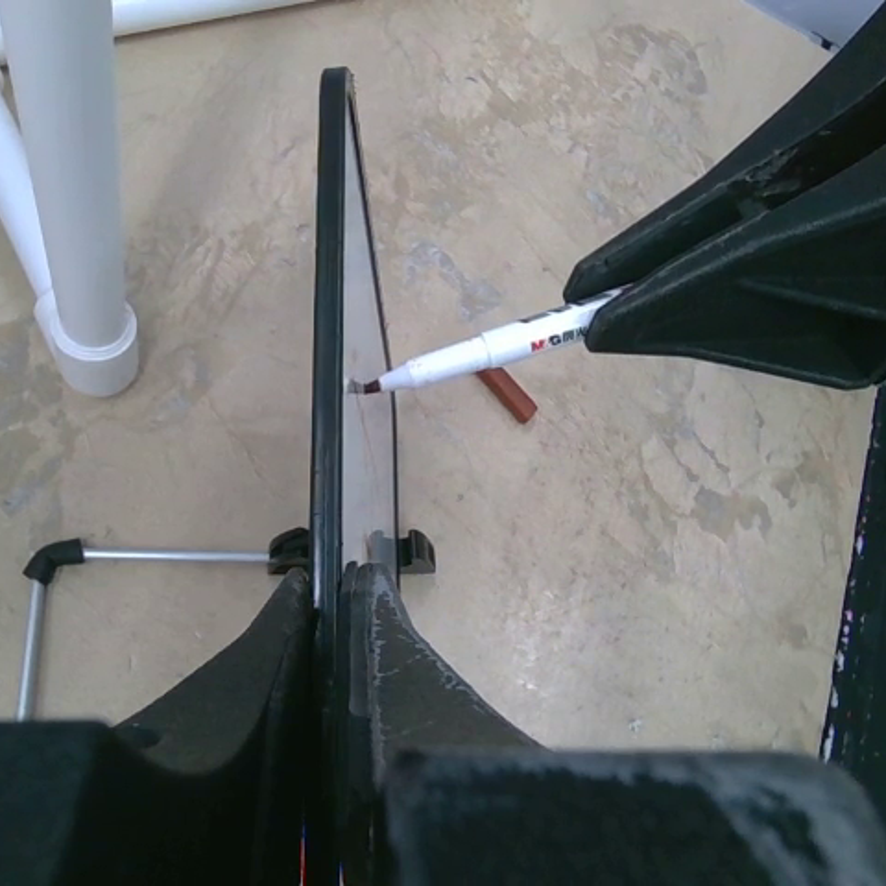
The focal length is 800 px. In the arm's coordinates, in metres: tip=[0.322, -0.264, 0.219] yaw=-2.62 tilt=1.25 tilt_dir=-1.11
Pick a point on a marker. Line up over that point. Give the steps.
Marker: pixel (549, 331)
Where the gripper would land: (264, 693)
Gap right in the image ≈ 0.053 m
Gap up in the image ≈ 0.071 m
Image right, in the arm's axes = (cos(yaw), sin(yaw)) = (cos(-2.62), sin(-2.62)) = (-0.867, -0.498)
Image up, in the arm's axes = (-sin(yaw), cos(yaw)) = (0.498, -0.867)
Move = gap right * image right + gap up * image up = 0.053 * (-0.867, -0.498) + 0.071 * (0.498, -0.867) = (-0.011, -0.088) m
Target = tip + move = (0.322, -0.264) + (-0.011, -0.088) = (0.311, -0.352) m
Length of the move = sqrt((-0.011)^2 + (-0.088)^2) = 0.089 m
Lined up before moving (within 0.02 m)? 0.089 >= 0.02, so no
